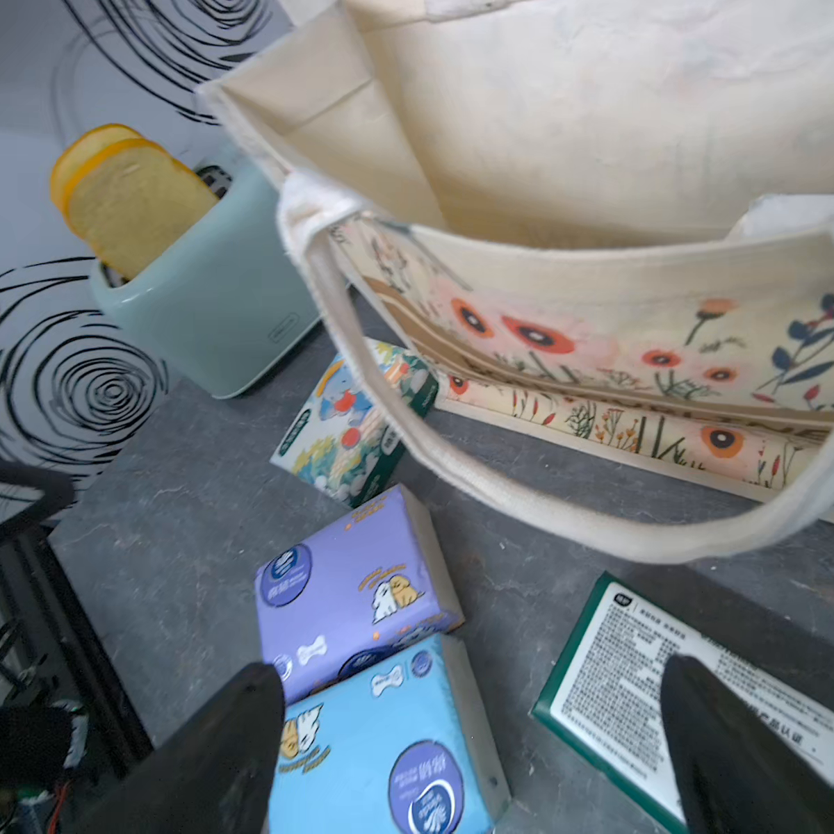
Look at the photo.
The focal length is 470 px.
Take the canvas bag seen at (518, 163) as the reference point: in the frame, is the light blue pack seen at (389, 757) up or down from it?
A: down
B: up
A

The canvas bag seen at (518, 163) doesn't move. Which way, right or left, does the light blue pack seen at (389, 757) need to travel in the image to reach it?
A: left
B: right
B

